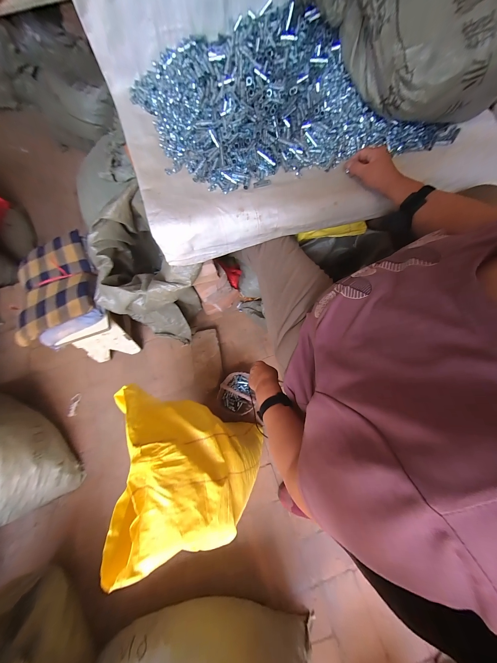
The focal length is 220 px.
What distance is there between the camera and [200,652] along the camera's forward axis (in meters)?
0.48

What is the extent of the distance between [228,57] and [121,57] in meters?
0.25

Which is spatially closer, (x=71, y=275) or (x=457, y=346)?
(x=457, y=346)

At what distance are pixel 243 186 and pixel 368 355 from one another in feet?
1.60

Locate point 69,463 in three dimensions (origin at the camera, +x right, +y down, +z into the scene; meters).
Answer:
(-0.593, 0.439, 0.733)

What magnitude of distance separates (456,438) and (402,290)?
181 mm

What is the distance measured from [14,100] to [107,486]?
7.491ft

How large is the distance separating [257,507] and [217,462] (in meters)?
0.41

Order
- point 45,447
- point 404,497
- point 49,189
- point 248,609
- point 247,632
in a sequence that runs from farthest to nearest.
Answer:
point 49,189 > point 45,447 > point 248,609 > point 247,632 > point 404,497

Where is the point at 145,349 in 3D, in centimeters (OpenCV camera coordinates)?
(-43.0, 7.6, 92.0)

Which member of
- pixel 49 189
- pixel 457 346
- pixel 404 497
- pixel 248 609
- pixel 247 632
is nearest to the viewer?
pixel 404 497

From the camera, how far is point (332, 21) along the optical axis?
50.4cm

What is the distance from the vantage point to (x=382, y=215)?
22.06 inches

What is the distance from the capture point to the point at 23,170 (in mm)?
1304

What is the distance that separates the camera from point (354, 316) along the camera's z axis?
0.30m

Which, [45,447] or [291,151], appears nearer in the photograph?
[291,151]

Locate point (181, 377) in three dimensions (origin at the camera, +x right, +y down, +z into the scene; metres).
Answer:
(-0.266, 0.181, 0.877)

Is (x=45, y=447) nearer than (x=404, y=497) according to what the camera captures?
No

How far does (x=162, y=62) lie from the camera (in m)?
0.54

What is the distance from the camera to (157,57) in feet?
1.77

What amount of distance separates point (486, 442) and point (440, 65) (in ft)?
2.31

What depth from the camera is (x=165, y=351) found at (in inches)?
35.99

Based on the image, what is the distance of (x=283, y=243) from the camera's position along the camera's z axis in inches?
22.47
